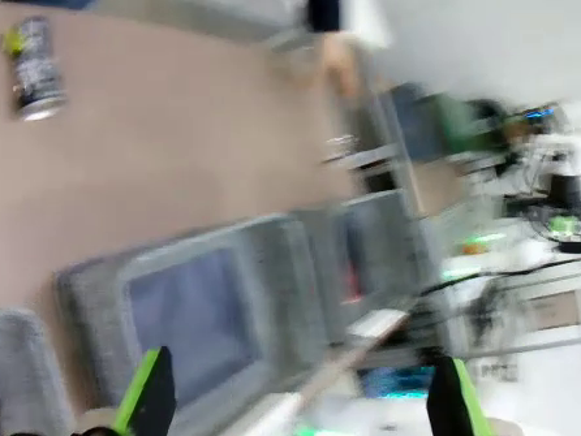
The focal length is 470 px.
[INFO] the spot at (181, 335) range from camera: 1.7 feet.
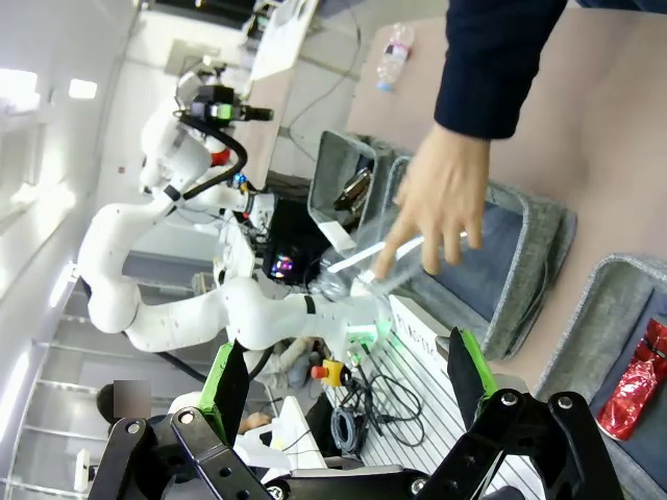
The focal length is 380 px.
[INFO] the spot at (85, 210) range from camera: 15.4 feet.
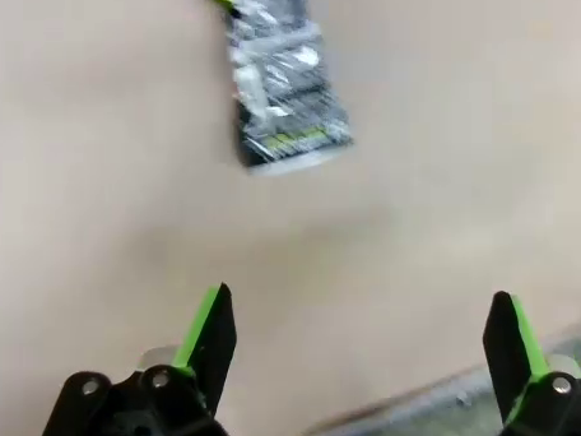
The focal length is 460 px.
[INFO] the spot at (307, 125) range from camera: 0.6 feet.
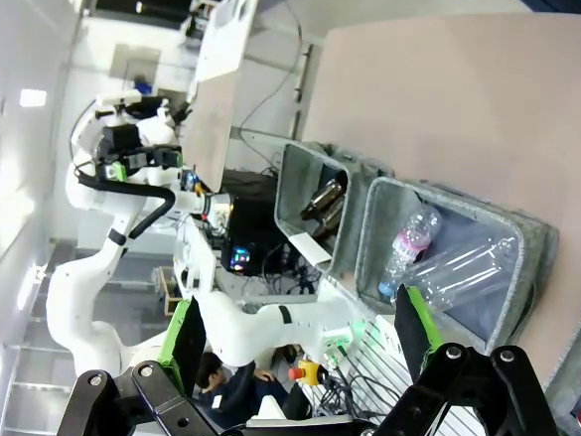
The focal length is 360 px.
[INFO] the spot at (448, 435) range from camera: 2.0 feet.
